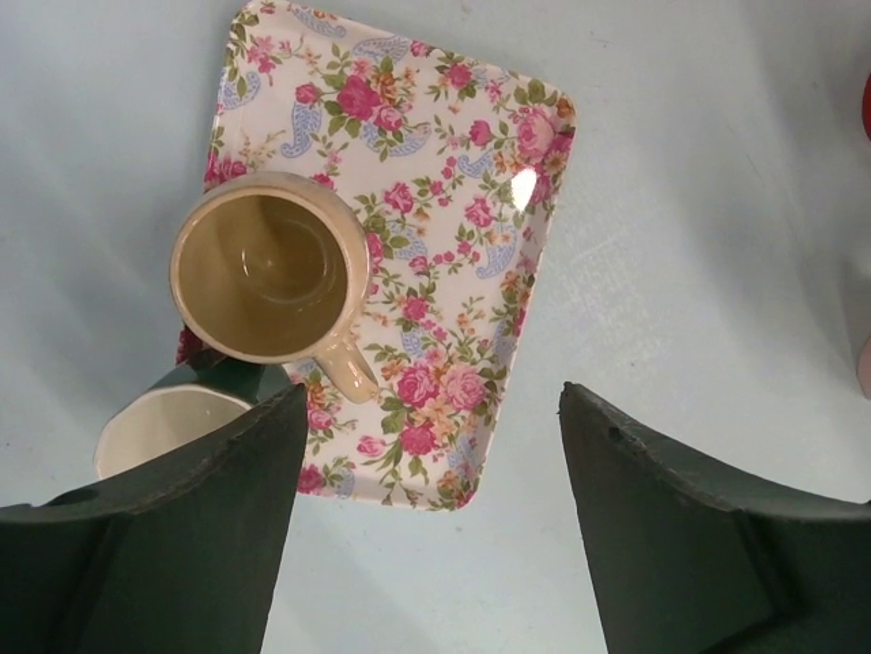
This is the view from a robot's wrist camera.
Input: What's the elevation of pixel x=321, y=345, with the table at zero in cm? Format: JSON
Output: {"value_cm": 9.0}
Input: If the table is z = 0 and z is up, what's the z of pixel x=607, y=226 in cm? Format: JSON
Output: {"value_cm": 0.0}
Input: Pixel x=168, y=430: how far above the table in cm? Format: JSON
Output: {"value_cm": 11.2}
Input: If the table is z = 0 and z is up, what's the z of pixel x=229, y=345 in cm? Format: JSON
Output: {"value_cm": 9.0}
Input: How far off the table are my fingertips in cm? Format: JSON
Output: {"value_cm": 21.2}
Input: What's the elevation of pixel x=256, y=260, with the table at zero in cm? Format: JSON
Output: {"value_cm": 2.4}
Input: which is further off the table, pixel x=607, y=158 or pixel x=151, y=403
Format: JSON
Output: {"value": "pixel x=151, y=403"}
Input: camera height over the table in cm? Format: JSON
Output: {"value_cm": 35.2}
